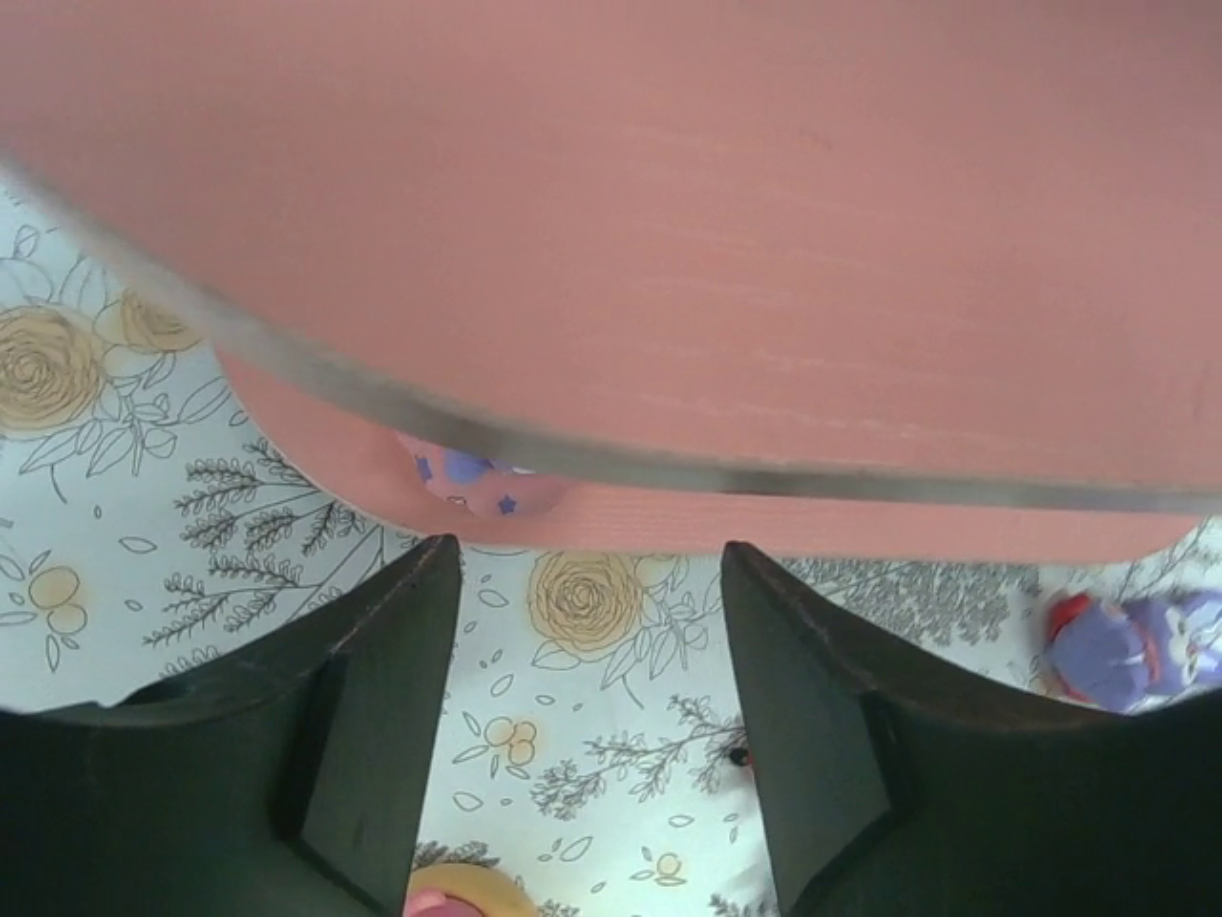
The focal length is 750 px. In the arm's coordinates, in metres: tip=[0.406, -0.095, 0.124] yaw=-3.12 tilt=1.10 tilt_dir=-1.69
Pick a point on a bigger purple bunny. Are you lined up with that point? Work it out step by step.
Bigger purple bunny: at (1117, 654)
Going straight down, the gripper lands at: (589, 555)
Offset right in the picture ≈ 0.215 m
Offset up in the picture ≈ -0.025 m
Picture right, in the arm's axes = (cos(yaw), sin(yaw)) = (cos(-3.12), sin(-3.12)) = (-1.000, -0.022)
Picture up, in the arm's axes = (-sin(yaw), cos(yaw)) = (0.022, -1.000)
Move = offset right × picture right + offset up × picture up = 0.215 × (-1.000, -0.022) + (-0.025) × (0.022, -1.000) = (-0.216, 0.020) m
Goal = tip + move = (0.406, -0.095) + (-0.216, 0.020) = (0.190, -0.075) m
Distance to move = √((-0.216)² + 0.020²) = 0.217 m
Lined up (within 0.02 m)? 0.217 ≥ 0.02, so no
